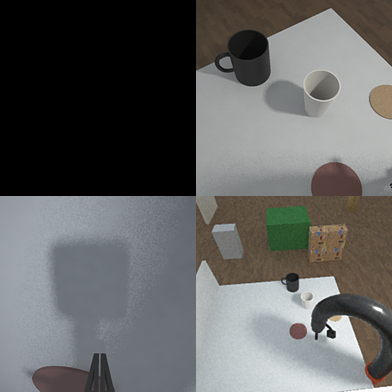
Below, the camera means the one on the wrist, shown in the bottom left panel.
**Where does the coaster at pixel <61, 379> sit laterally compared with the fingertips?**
left 42 millimetres

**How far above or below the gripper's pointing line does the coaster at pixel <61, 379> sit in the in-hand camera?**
down 68 millimetres

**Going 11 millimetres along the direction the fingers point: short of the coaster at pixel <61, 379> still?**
yes

